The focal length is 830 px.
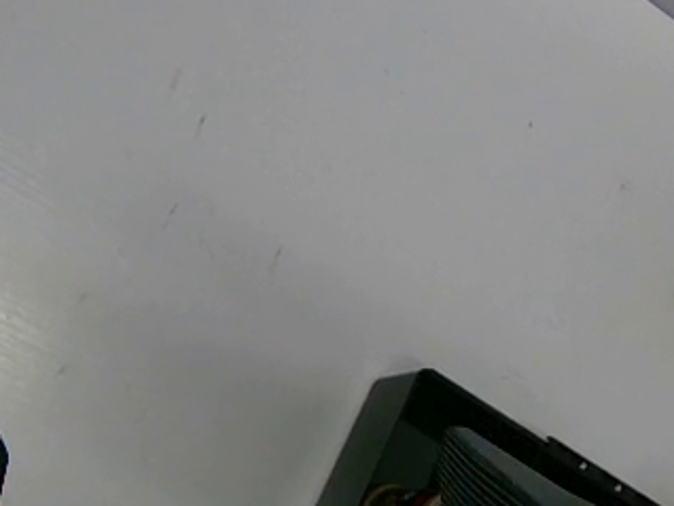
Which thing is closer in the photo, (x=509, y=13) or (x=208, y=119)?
(x=208, y=119)

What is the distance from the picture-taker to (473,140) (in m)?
0.543

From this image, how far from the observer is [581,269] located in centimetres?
55.6

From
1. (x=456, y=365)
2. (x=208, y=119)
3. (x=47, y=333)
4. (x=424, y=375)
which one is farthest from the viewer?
(x=456, y=365)

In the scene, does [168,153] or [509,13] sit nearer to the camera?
[168,153]

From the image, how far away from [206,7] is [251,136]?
0.260ft

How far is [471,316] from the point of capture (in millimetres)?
513

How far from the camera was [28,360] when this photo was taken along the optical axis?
398mm

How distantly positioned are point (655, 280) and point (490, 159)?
0.474 feet

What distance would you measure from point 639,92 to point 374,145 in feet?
0.707

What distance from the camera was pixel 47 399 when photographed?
1.305 ft

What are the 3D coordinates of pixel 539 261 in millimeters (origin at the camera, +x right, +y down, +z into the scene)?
(127, 7, 544)

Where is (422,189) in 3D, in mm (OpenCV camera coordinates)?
(51, -38, 519)

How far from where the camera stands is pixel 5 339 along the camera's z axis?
0.396m

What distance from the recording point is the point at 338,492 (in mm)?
430

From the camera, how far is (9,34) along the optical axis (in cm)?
43.4

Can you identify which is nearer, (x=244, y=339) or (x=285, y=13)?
(x=244, y=339)

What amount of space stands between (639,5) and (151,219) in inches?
15.53

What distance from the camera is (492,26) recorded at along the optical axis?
570 mm

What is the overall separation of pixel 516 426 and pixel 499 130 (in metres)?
0.201

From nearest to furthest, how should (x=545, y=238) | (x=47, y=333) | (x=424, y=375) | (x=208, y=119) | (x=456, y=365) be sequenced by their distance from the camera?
(x=47, y=333), (x=424, y=375), (x=208, y=119), (x=456, y=365), (x=545, y=238)

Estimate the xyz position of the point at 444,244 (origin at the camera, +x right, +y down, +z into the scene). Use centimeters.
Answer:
(6.4, -0.4, 51.6)

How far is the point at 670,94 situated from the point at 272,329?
13.83 inches
